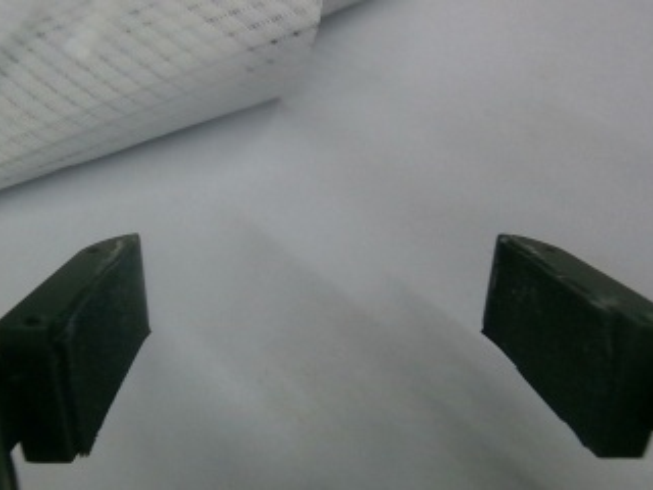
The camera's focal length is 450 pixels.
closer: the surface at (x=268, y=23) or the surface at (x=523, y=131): surface at (x=268, y=23)
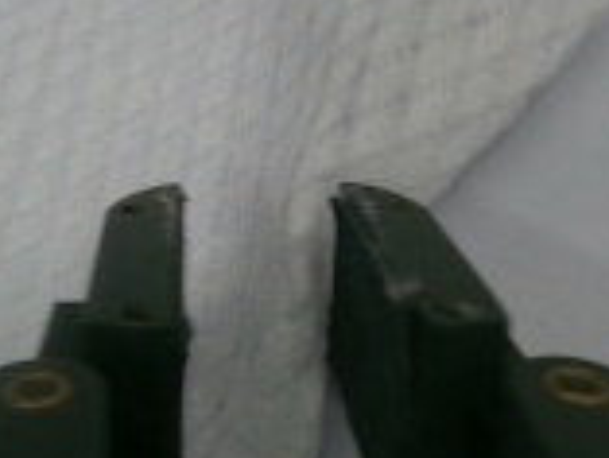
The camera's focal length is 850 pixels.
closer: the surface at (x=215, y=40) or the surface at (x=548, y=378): surface at (x=548, y=378)
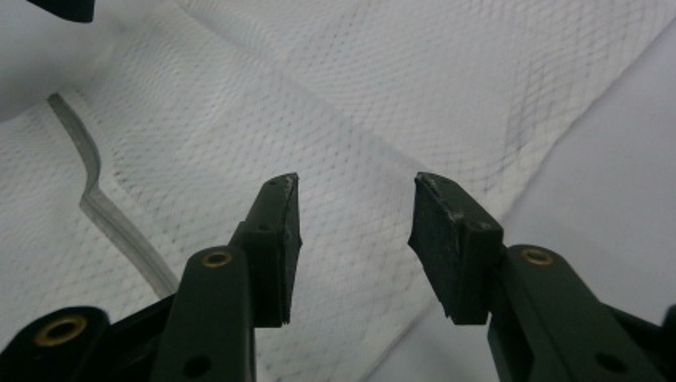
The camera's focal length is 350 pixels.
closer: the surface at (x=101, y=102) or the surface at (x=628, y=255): surface at (x=628, y=255)
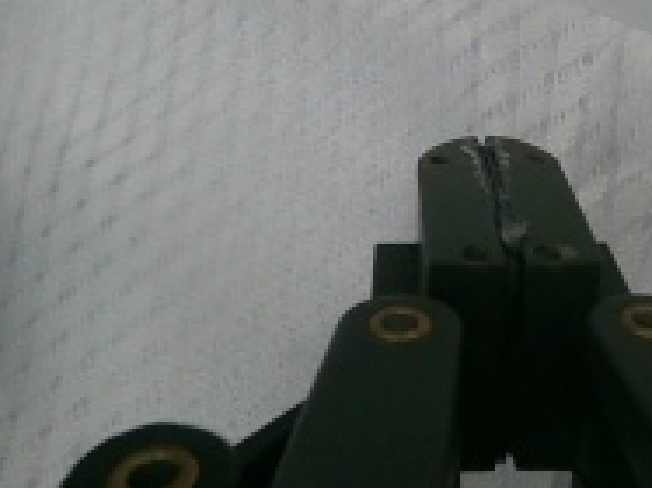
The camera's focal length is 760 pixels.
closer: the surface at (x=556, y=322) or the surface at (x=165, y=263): surface at (x=556, y=322)
